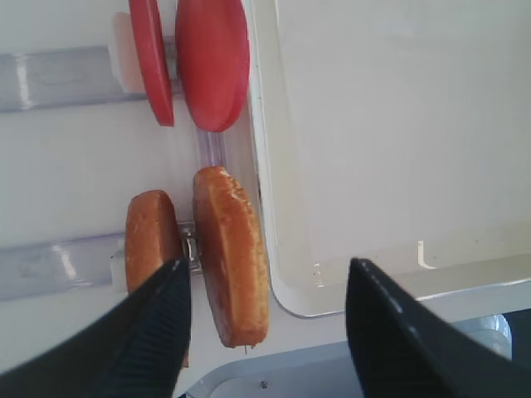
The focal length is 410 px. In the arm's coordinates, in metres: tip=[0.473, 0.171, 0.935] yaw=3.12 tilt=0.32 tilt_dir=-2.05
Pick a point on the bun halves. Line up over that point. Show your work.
Bun halves: at (231, 253)
Going straight down, the gripper lands at: (248, 233)
Gap right in the image ≈ -0.008 m
Gap up in the image ≈ -0.008 m
Image right, in the arm's axes = (cos(yaw), sin(yaw)) = (cos(3.12), sin(3.12)) = (-1.000, 0.022)
Image up, in the arm's axes = (-sin(yaw), cos(yaw)) = (-0.022, -1.000)
Move = gap right × image right + gap up × image up = -0.008 × (-1.000, 0.022) + (-0.008) × (-0.022, -1.000) = (0.008, 0.008) m
Target = tip + move = (0.473, 0.171) + (0.008, 0.008) = (0.481, 0.179) m
Length of the move = √(0.008² + 0.008²) = 0.011 m
Lined up before the move (within 0.02 m)? 0.011 < 0.02, so yes
